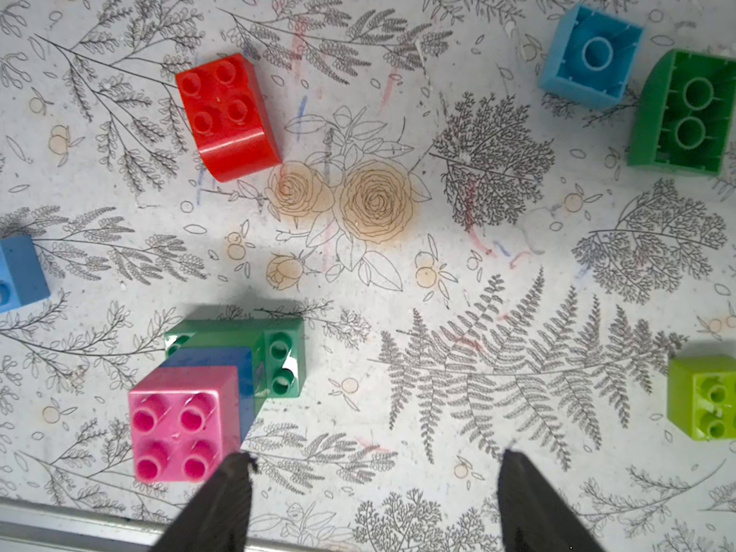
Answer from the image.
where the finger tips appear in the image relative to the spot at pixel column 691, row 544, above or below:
Above.
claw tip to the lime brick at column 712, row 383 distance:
190 mm.
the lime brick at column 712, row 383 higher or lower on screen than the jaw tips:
Higher.
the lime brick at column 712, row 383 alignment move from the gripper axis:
Right by 156 mm, then down by 62 mm.
